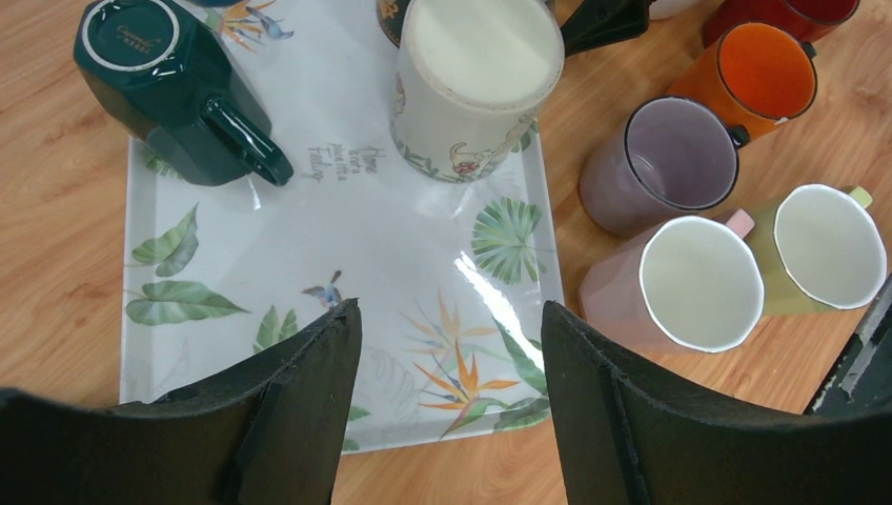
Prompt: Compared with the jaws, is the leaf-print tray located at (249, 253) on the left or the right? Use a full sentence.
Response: The leaf-print tray located at (249, 253) is positioned to the gripper's left.

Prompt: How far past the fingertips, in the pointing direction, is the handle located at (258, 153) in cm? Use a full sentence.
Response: In the gripper's forward direction, the gap from the tips to the handle located at (258, 153) measures 15.1 centimetres.

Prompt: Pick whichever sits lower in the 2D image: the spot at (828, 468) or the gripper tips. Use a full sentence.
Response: In the 2D image, the spot at (828, 468) appears lower than the gripper tips.

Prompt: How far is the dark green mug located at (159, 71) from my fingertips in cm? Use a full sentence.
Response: Measured at the fingertips, my distance to the dark green mug located at (159, 71) is 20.9 centimetres.

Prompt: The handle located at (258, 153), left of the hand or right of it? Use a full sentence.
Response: Measured against the claw, the handle located at (258, 153) lies left.

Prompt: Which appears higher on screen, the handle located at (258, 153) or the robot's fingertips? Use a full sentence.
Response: The handle located at (258, 153) is higher in the camera image.

